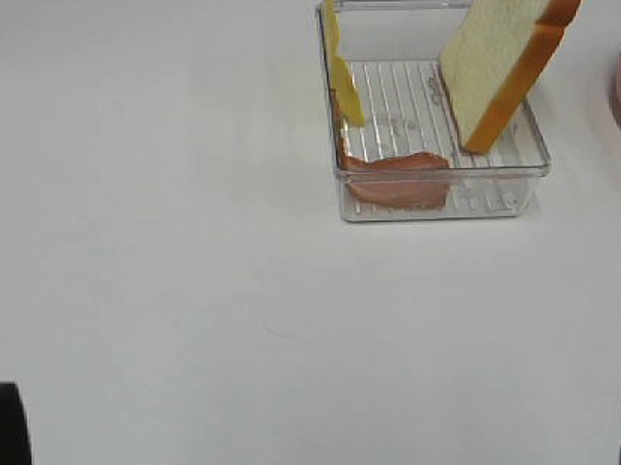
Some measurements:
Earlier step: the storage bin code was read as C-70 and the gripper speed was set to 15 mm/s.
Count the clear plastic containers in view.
There is one clear plastic container.

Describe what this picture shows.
A clear plastic container on a white surface holds a bread slice, a flat yellow piece and a reddish-pink piece that looks like meat.

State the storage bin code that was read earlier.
The storage bin code was C-70.

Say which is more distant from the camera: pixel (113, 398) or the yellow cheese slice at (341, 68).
The yellow cheese slice at (341, 68)

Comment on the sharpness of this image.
The image is a little soft and low in detail, but the main objects are still clear.

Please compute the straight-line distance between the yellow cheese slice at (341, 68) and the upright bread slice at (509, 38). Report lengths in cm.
11.7 centimeters

